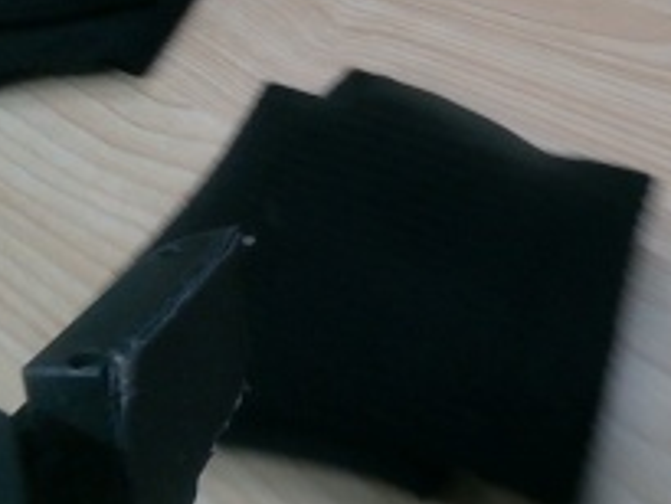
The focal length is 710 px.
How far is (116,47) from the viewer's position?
22.1 centimetres

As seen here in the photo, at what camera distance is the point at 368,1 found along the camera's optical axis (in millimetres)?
221

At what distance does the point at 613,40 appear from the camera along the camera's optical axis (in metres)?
0.191

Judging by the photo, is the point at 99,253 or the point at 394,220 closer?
the point at 394,220

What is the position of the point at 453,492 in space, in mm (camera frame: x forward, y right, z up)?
(137, 23, -47)

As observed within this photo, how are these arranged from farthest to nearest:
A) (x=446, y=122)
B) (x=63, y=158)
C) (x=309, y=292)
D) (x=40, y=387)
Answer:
(x=63, y=158), (x=446, y=122), (x=309, y=292), (x=40, y=387)

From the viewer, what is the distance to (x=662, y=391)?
0.452 feet

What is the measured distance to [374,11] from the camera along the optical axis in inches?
8.58

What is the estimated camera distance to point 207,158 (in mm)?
199

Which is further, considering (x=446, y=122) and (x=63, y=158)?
(x=63, y=158)

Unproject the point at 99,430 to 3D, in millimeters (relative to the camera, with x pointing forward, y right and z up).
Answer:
(68, -21, -16)

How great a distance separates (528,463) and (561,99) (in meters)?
0.098

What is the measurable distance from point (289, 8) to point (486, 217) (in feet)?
0.353

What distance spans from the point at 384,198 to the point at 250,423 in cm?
5.9

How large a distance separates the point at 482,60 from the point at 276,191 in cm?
7.1

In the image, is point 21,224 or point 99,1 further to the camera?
point 99,1

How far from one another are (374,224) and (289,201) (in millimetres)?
23

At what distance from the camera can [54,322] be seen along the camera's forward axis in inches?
7.12

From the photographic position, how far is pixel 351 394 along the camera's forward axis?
0.146 metres

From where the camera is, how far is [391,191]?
0.168m

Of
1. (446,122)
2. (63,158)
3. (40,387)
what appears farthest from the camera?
(63,158)

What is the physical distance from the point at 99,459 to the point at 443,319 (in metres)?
0.092

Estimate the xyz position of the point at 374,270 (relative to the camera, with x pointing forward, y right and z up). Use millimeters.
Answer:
(160, 9, -4)
